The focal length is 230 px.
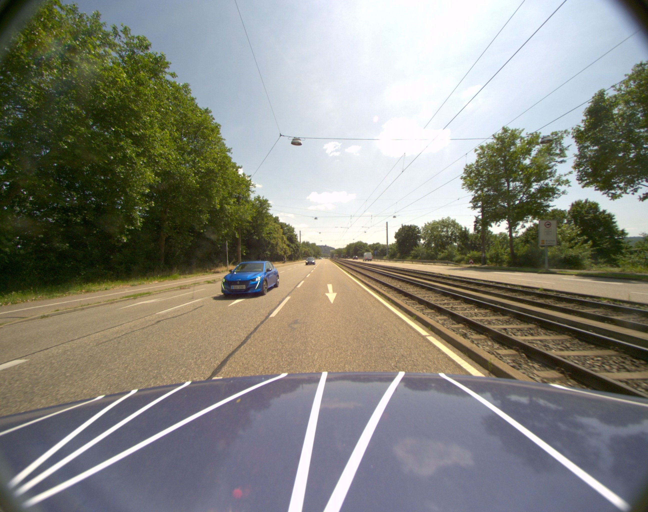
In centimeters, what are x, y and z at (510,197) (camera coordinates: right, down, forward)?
(2094, -686, 2571)

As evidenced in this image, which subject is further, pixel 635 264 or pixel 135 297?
pixel 635 264

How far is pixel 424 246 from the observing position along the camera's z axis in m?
53.6

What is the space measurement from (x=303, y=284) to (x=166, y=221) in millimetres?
17767

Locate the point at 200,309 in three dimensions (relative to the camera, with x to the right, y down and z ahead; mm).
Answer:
(-4314, 1754, 7865)

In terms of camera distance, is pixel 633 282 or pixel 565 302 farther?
pixel 633 282

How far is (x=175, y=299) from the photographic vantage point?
33.3 feet

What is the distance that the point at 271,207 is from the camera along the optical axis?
36468mm

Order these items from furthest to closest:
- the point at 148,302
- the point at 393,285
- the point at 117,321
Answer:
the point at 393,285 → the point at 148,302 → the point at 117,321

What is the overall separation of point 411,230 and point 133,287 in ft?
202

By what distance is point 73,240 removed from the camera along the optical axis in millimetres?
17207

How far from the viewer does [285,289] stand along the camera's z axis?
1214 centimetres

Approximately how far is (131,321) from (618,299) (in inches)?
629

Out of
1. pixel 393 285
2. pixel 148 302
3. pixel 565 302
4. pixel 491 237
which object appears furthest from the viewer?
pixel 491 237

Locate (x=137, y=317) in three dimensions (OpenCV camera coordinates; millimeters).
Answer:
(-5725, 1797, 6951)

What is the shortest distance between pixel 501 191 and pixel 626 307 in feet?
84.6

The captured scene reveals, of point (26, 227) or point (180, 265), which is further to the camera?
point (180, 265)

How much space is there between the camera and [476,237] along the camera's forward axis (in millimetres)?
43433

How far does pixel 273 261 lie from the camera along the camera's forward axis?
53395 mm

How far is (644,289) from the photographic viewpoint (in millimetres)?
10485

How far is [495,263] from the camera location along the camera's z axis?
32.2 metres

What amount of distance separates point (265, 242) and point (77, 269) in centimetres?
2637

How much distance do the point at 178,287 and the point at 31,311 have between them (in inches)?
231
